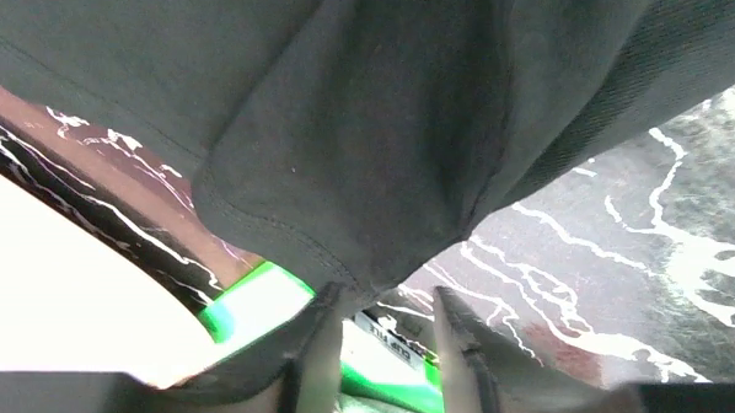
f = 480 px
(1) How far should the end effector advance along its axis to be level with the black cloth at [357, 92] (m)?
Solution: 0.026 metres in the pointing direction.
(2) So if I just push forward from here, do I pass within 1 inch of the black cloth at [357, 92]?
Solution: No
